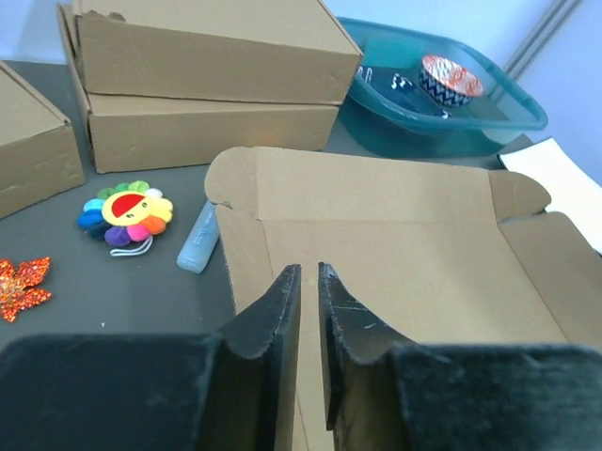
A crop window starts centred on the image; to move it farther from the rainbow flower toy, should it slide right or left? Answer in JSON. -> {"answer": "right"}
For the rainbow flower toy to switch to the other side of the gripper, must it move right or left in the camera's view? Answer in JSON. -> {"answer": "right"}
